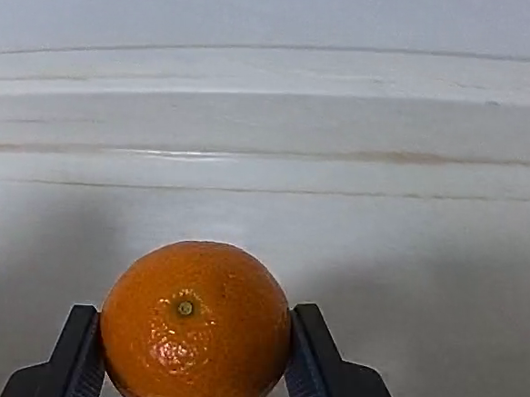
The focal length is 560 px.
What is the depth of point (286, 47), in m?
0.29
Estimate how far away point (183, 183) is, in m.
0.31
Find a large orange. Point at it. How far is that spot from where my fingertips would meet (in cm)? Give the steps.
Where the fingertips would meet: at (198, 323), depth ≈ 12.9 cm
Large orange: at (193, 324), depth ≈ 10.2 cm
Ahead = object depth - fingertip depth = 10.2 - 12.9 = -2.7 cm
Right of the fingertips ≈ -0.1 cm
Down from the fingertips ≈ -0.7 cm
Total distance = √(ahead² + right² + down²) = √((-2.7)² + (-0.1)² + (-0.7)²) = 2.8 cm
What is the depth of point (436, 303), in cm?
23.8
